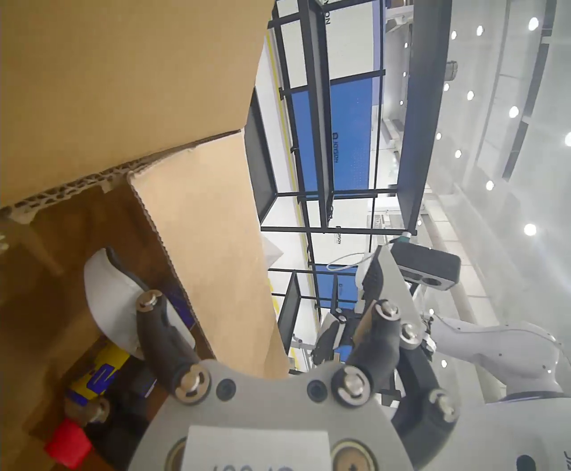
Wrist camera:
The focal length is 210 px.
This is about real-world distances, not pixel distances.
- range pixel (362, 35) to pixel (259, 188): 82 inches.
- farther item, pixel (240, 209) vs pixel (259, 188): Pixel (259, 188).
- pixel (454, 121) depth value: 214 inches.
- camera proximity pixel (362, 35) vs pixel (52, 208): Pixel (52, 208).
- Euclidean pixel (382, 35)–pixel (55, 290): 113 inches.
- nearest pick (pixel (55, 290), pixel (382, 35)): Pixel (55, 290).
